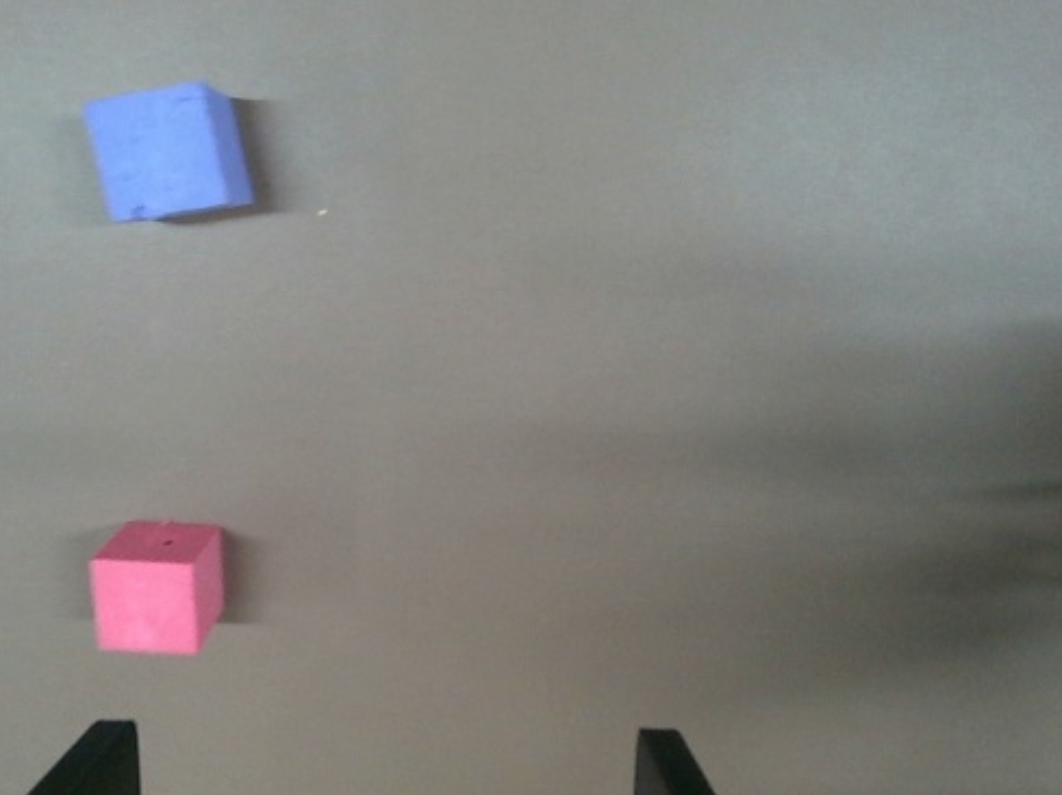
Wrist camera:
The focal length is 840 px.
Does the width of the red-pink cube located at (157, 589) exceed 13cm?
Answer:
no
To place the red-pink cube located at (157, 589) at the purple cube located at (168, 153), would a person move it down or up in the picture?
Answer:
up
